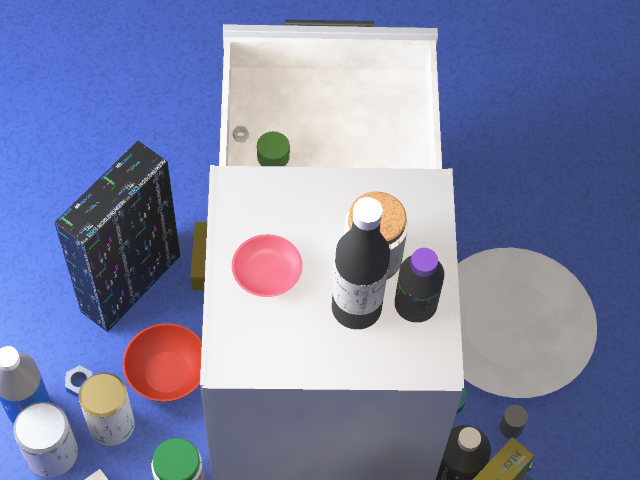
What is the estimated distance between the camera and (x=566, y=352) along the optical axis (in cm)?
203.6

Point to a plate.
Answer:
(523, 323)

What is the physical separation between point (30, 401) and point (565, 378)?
77.3cm

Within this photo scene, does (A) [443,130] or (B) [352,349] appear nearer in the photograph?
(B) [352,349]

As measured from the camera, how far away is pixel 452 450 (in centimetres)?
184.7

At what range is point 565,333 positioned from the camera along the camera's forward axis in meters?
2.055

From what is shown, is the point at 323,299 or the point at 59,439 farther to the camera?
the point at 59,439

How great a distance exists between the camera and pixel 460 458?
1842mm

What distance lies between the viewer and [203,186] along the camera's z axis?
85.39 inches

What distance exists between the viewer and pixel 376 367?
1.580 m

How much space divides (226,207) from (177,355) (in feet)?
1.366

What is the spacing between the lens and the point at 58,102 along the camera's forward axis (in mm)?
2238

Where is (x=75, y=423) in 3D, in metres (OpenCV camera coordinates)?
(-0.354, 0.266, 1.972)

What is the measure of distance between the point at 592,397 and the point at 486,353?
0.168 meters

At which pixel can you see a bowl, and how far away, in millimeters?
[267, 265], 1636 millimeters

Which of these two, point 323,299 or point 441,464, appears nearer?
point 323,299

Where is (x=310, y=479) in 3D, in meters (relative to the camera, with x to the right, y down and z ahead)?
(-0.013, 0.325, 1.845)

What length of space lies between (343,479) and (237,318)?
0.358m

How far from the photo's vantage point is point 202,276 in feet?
6.703
